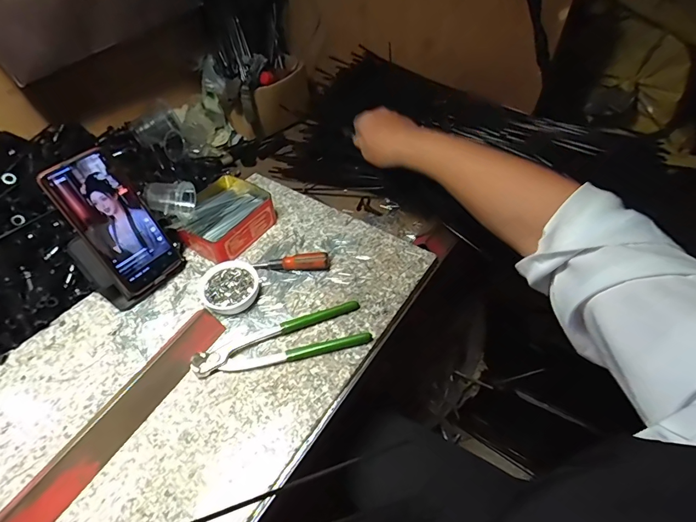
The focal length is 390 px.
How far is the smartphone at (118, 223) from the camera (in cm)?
46.7
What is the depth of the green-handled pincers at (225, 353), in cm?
45.4
